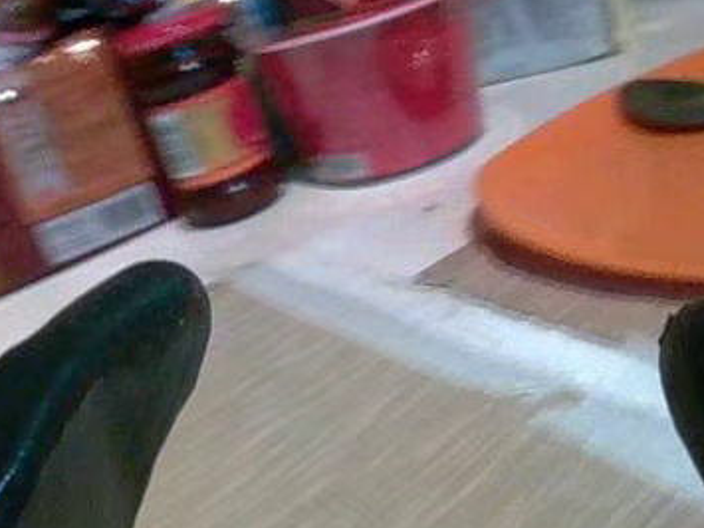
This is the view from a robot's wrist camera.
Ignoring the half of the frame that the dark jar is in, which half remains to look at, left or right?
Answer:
Right.
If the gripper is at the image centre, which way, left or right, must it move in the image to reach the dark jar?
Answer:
Left.
